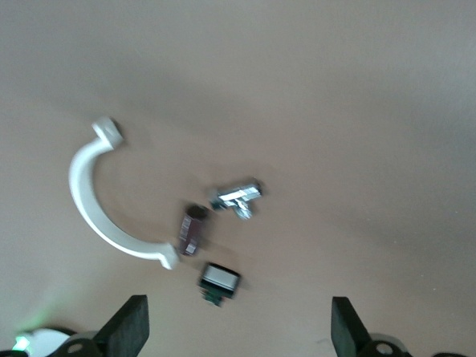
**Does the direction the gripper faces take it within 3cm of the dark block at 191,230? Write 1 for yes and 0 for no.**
0

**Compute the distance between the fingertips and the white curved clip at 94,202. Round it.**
About 32cm

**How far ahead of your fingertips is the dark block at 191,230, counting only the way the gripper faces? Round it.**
About 21cm

